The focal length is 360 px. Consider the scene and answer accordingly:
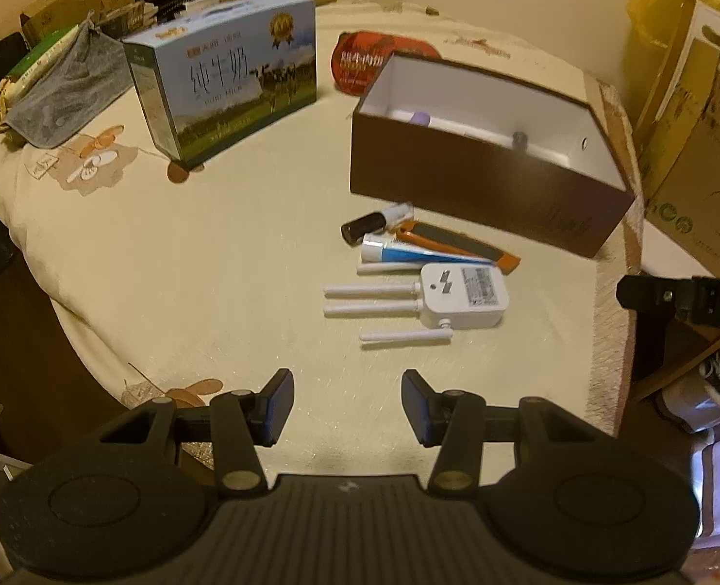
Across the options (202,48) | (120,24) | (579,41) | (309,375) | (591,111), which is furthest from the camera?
(579,41)

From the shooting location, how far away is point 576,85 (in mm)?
774

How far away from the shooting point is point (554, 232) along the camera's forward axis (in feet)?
1.344

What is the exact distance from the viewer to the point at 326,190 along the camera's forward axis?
1.501 feet

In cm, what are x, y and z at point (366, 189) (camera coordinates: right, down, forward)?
(0.9, -12.9, 44.3)

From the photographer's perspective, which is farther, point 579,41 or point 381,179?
point 579,41

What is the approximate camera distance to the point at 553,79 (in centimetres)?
77.4

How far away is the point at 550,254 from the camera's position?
421 mm

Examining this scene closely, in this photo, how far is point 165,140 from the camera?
0.454 m

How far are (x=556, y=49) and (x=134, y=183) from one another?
4.175ft

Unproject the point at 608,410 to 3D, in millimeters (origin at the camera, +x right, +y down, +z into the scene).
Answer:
(269, 128, 308)

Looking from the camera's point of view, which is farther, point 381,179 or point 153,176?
point 153,176

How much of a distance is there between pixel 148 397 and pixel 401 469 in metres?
0.242

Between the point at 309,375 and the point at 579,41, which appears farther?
the point at 579,41

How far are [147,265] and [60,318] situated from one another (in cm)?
17.1

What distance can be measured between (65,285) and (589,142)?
79.4 cm

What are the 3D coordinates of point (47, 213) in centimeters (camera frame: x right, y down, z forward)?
(-52.1, -13.2, 42.8)

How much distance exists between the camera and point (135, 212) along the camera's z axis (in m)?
0.427

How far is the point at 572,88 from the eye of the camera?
29.90 inches

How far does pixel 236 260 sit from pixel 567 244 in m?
0.414

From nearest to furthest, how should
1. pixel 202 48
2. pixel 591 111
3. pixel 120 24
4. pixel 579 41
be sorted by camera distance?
pixel 202 48 → pixel 591 111 → pixel 120 24 → pixel 579 41

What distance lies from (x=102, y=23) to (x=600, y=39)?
159.6 cm

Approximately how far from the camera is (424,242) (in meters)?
0.396
